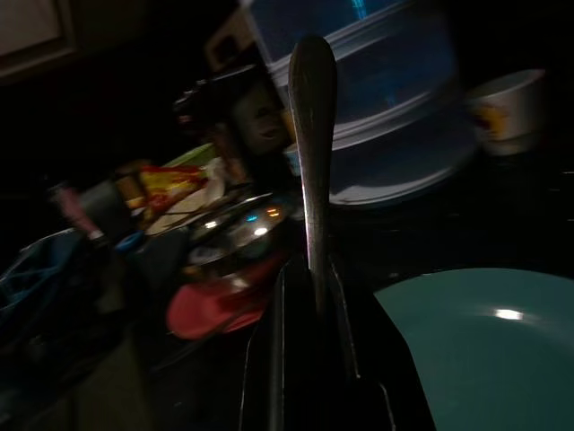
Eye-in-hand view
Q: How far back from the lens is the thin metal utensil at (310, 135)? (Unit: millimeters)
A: Around 105 millimeters
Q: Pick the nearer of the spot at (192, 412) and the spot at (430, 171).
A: The spot at (192, 412)
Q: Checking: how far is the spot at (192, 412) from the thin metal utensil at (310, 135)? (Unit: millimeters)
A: Around 259 millimeters
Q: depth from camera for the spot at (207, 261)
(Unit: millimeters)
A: Around 358 millimeters
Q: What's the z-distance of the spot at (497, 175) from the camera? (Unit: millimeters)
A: Around 409 millimeters
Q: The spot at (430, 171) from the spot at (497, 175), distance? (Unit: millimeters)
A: Around 75 millimeters
